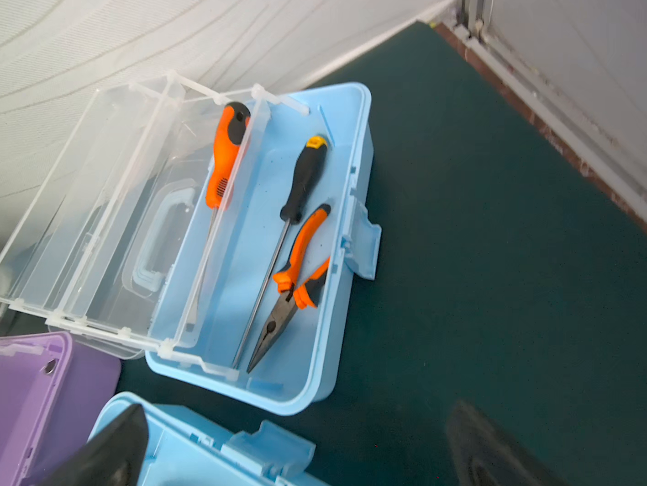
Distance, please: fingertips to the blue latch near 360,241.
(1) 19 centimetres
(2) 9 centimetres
1
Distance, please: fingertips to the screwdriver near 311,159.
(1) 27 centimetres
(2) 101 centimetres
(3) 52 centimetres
1
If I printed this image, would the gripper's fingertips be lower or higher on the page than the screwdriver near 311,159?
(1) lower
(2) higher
1
